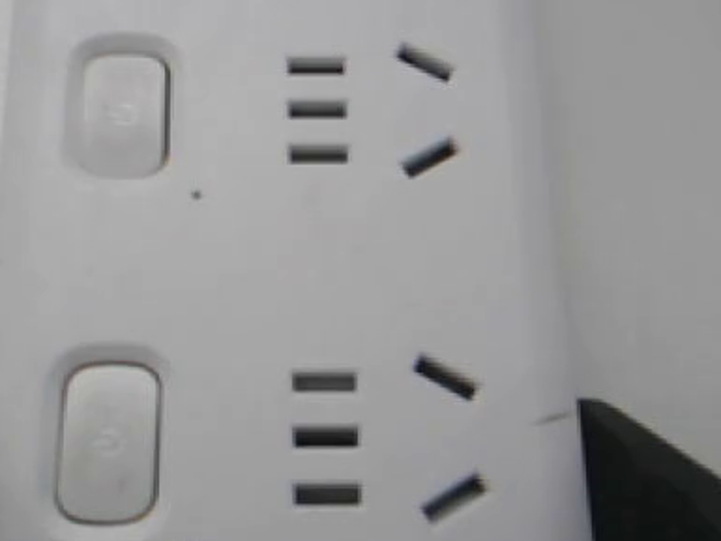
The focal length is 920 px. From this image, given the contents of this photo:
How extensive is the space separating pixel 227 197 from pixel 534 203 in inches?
1.57

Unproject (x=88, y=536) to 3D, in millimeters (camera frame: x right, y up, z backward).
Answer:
(-30, -30, -102)

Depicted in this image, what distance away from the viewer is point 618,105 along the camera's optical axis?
0.516 ft

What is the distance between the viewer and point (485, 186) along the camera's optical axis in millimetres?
122

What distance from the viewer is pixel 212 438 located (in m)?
0.11

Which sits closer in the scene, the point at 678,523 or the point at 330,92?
the point at 678,523

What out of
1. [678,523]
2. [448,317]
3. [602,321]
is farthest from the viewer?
[602,321]

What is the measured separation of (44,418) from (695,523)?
7.0 cm

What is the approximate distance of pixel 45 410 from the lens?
106 mm

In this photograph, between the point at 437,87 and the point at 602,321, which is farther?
the point at 602,321

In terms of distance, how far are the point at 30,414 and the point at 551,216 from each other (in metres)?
0.07

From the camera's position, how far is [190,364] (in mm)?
110

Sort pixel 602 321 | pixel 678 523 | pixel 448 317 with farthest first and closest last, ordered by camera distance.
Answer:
pixel 602 321
pixel 448 317
pixel 678 523

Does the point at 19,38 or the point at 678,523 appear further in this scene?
the point at 19,38

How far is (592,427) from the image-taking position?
116 millimetres

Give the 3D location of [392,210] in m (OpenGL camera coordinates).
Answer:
(0.004, 0.008, -0.119)

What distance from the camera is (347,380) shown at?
0.11 m

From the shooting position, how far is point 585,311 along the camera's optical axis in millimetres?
146

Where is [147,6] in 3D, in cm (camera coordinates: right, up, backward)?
(-3.0, 3.7, -12.5)

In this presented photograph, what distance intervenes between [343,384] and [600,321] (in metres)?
0.05

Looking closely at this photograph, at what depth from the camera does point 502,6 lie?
131 mm

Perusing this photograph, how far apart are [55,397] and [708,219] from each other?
0.10 meters

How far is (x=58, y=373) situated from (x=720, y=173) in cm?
10.9
